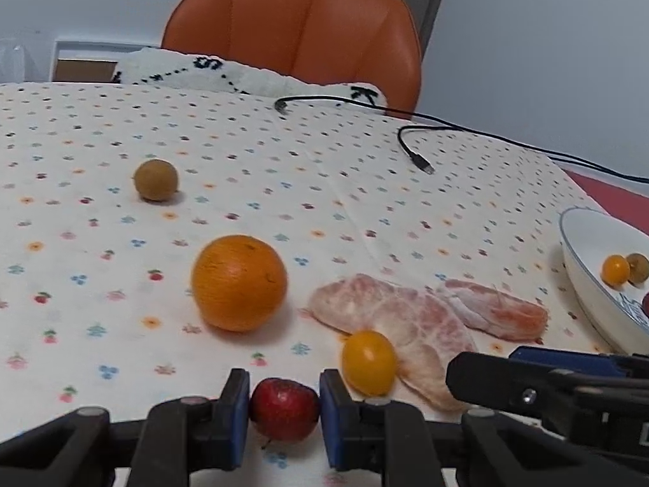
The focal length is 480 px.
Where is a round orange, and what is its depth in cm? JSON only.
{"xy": [237, 277], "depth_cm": 18.7}
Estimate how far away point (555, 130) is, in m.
1.105
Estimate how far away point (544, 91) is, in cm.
112.9
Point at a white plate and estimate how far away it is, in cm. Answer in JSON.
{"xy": [591, 235], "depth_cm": 34.1}
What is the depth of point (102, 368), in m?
0.173
